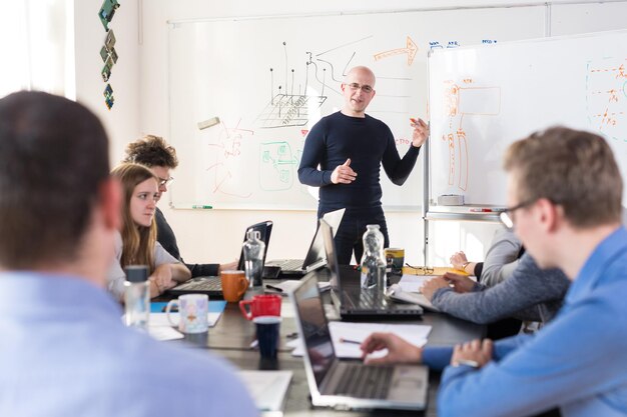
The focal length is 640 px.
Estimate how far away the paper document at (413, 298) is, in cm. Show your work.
Edges: (386, 293), (439, 310)
Actual span ≈ 17.2 cm
Apparent span = sqrt((439 - 386)^2 + (310 - 293)^2) = 56 px
Distance from the camera = focal length * actual span / apparent span = 640 * 17.2 / 56 = 196.6 cm
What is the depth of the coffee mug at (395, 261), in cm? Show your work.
Edges: (394, 248), (394, 274)
Actual span ≈ 11.1 cm
Apparent span = 274 - 248 = 26 px
Distance from the camera = focal length * actual span / apparent span = 640 * 11.1 / 26 = 273.2 cm
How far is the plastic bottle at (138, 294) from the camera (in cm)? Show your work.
Edges: (136, 265), (138, 329)
Actual span ≈ 15.8 cm
Apparent span = sqrt((138 - 136)^2 + (329 - 265)^2) = 64 px
Distance from the camera = focal length * actual span / apparent span = 640 * 15.8 / 64 = 158.0 cm
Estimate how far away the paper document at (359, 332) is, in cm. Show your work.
Edges: (292, 340), (424, 345)
Actual span ≈ 33.2 cm
Apparent span = sqrt((424 - 292)^2 + (345 - 340)^2) = 132 px
Distance from the camera = focal length * actual span / apparent span = 640 * 33.2 / 132 = 161.0 cm
